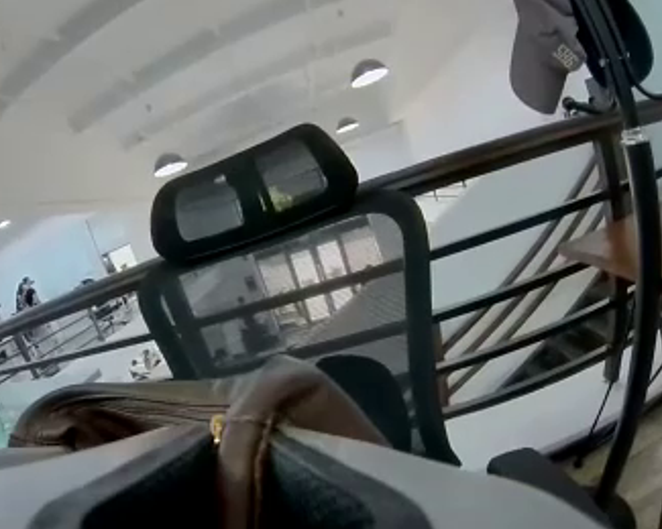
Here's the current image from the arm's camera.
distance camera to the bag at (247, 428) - 0.09m
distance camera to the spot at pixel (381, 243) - 0.51m
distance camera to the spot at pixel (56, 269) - 4.44m
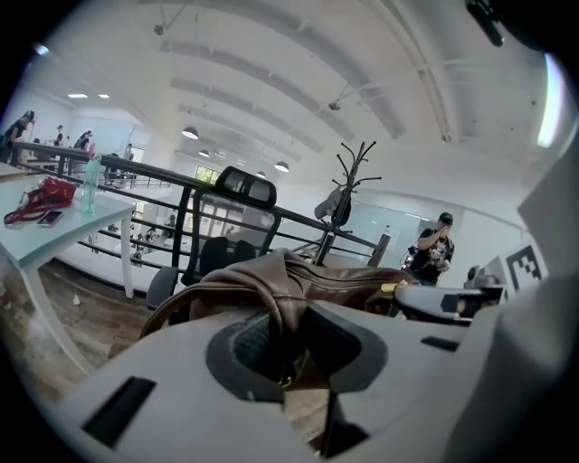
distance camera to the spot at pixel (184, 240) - 0.96m
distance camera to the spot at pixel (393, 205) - 3.24m
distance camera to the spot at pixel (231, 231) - 0.72m
